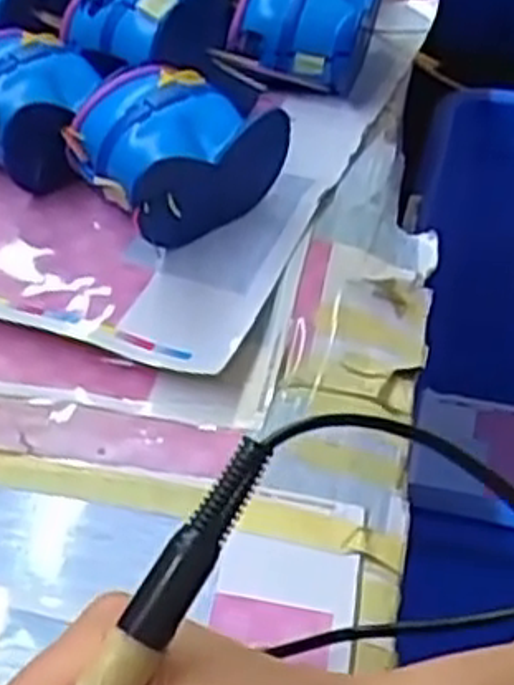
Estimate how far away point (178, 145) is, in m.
0.513
